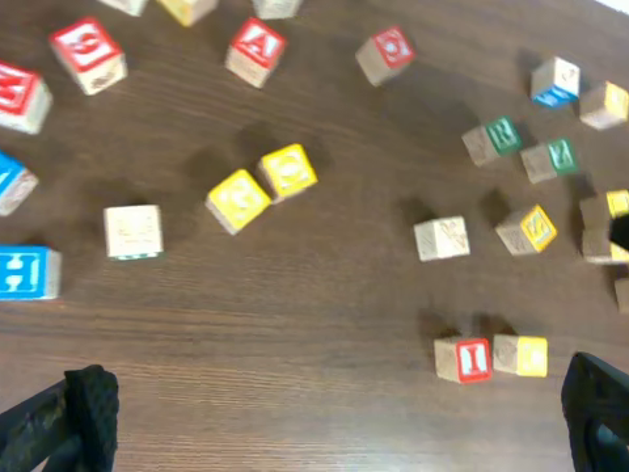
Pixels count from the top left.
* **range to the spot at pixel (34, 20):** 295 millimeters.
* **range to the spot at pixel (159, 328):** 291 millimeters.
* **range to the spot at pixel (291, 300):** 320 millimeters.
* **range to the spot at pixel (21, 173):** 256 millimeters.
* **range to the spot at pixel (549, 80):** 402 millimeters.
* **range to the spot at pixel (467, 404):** 352 millimeters.
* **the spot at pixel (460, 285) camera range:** 367 millimeters.
